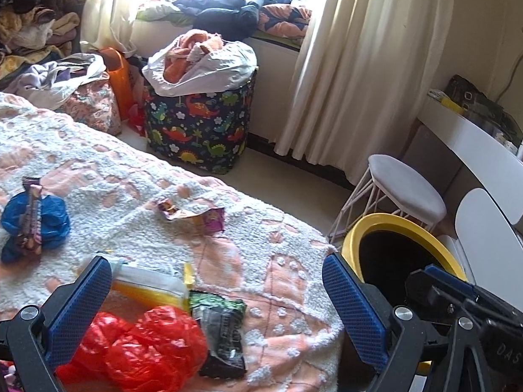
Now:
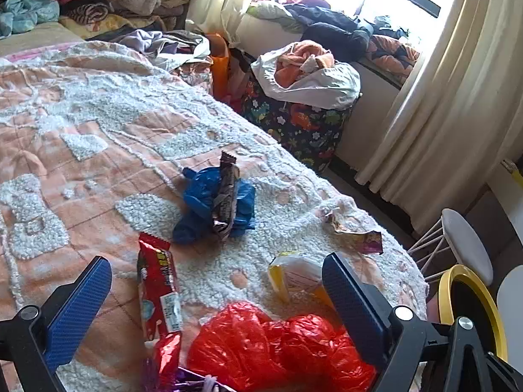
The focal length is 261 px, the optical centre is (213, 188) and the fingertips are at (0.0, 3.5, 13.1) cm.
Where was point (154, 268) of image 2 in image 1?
out of view
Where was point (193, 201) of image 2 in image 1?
[6, 226]
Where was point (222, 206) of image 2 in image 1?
[23, 224]
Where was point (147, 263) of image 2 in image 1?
out of view
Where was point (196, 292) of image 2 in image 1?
[12, 300]
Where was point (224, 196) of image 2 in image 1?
[24, 215]
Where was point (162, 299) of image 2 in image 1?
out of view
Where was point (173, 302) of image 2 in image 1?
out of view
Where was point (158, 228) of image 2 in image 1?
out of view
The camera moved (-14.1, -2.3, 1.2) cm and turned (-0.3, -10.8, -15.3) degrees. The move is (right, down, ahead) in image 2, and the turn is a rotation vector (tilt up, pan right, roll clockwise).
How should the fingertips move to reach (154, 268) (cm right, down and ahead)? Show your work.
Same point in image 1: out of view, so can't triangulate
Depth ≈ 16.1 cm
Right of the camera ≈ -3.8 cm
Down from the camera ≈ 5.2 cm
From the fingertips = (right, down, depth) − fingertips = (-3.8, 5.2, 16.1) − (0.0, 3.5, 13.1) = (-3.8, 1.7, 3.0) cm
Between the fingers? no
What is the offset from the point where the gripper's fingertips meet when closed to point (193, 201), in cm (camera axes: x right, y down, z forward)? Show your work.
Same point in image 1: (6, 226)
Lens distortion: too large to triangulate
Depth ≈ 20.6 cm
Right of the camera = (x − centre x) × depth / focal length = (193 − 213) × 20.6 / 261 = -1.6 cm
Down from the camera = (y − centre y) × depth / focal length = (201 − 188) × 20.6 / 261 = 1.0 cm
From the fingertips = (right, down, depth) − fingertips = (-1.6, 1.0, 20.6) − (0.0, 3.5, 13.1) = (-1.6, -2.5, 7.5) cm
Between the fingers? no
